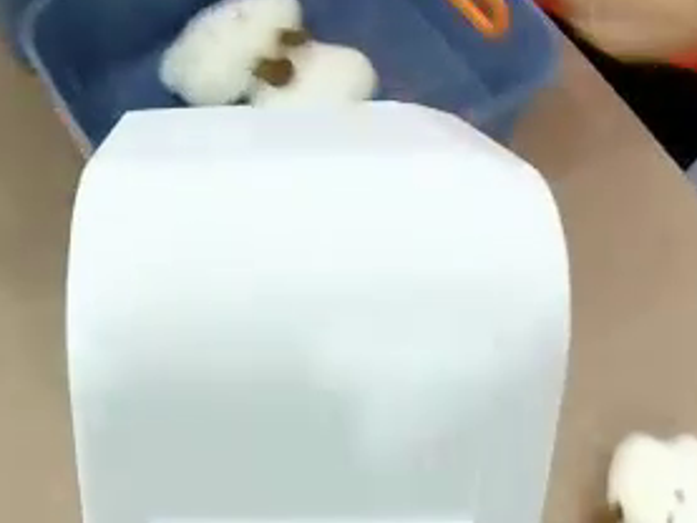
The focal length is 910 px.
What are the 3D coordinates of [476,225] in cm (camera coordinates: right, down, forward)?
(1.1, -0.3, 7.6)

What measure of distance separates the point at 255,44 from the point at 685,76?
43.2 centimetres

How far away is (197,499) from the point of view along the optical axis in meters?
0.077

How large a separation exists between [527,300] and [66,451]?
44.6 centimetres

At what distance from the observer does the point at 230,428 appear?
75 millimetres

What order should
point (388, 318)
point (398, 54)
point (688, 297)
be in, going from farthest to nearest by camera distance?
1. point (398, 54)
2. point (688, 297)
3. point (388, 318)

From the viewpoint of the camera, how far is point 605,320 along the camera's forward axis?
56.4 cm

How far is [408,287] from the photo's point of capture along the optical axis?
7.5cm

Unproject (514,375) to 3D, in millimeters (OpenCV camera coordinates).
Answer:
(14, 10, 77)

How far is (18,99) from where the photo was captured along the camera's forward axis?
56.8 cm

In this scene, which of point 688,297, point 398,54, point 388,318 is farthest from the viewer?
point 398,54

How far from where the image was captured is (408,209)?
7.7cm

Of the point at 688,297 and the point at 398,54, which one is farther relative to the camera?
the point at 398,54

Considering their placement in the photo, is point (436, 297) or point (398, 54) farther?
point (398, 54)

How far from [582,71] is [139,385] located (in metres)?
0.626

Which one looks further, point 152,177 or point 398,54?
point 398,54

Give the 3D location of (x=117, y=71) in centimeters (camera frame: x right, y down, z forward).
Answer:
(-15.0, -12.6, 57.6)

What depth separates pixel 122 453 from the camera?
75mm

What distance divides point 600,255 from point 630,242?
0.027 m

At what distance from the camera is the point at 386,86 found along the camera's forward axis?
23.81 inches

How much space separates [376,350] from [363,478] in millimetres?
12

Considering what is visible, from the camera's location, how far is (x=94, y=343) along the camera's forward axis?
0.238 feet
